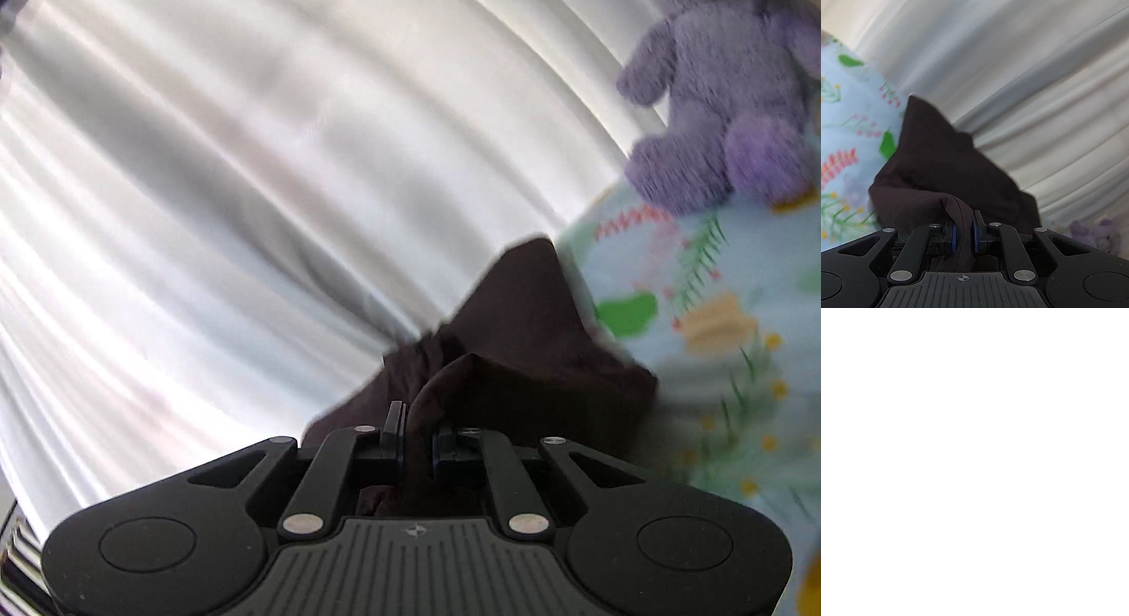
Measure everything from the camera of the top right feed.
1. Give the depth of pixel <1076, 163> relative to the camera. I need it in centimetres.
Its depth is about 80.0 centimetres.
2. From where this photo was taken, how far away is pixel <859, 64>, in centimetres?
It's 47.5 centimetres away.
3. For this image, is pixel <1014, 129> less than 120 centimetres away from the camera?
Yes
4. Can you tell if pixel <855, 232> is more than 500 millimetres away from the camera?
No
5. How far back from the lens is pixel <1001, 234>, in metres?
0.091 metres.
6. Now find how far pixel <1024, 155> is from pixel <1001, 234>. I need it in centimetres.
I'd say 72.0 centimetres.
